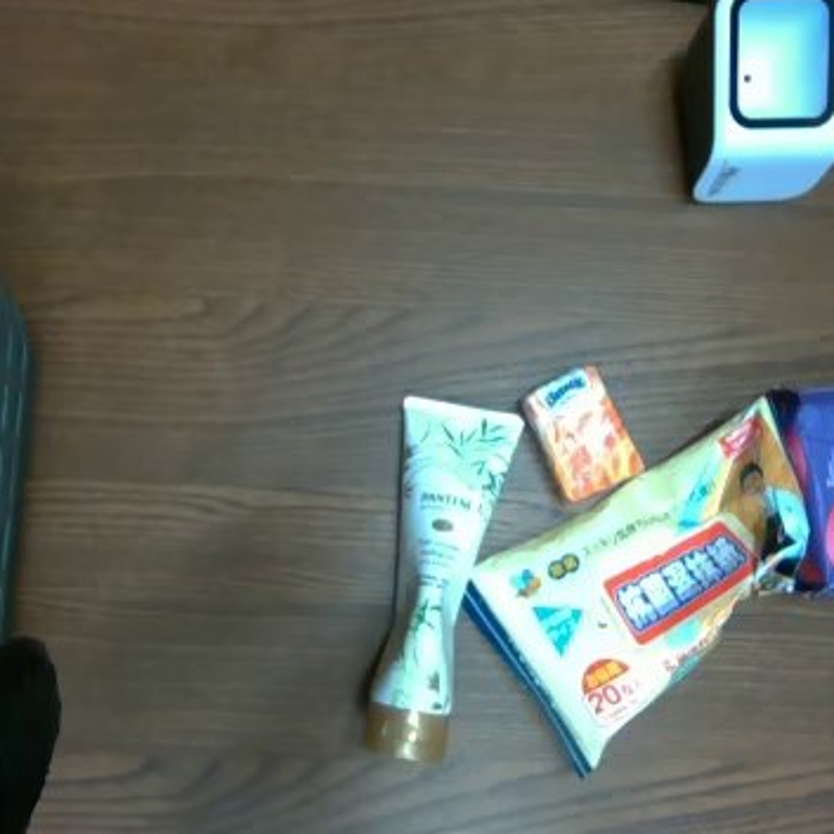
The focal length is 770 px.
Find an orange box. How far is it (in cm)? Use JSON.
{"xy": [570, 409], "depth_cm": 48.5}
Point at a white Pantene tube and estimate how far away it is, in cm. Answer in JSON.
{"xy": [459, 440], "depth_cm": 48.5}
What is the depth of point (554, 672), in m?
0.452
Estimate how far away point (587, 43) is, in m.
0.564
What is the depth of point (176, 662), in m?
0.465
